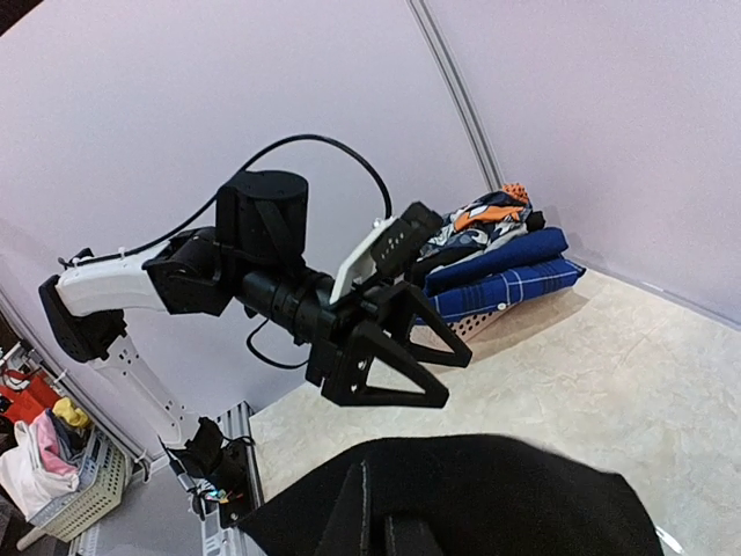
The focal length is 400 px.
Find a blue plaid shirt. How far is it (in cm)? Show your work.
Location: (513, 286)
Edges: (503, 271), (514, 303)
Size in the image = √((514 − 503)² + (303 − 271)²) = 34 px
True size ≈ 5.0 cm
Distance = focal length × true size ÷ size in the image = 400 × 5.0 ÷ 34 = 58.8 cm
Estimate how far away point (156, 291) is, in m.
0.34
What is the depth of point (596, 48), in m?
0.41
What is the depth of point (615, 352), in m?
0.49
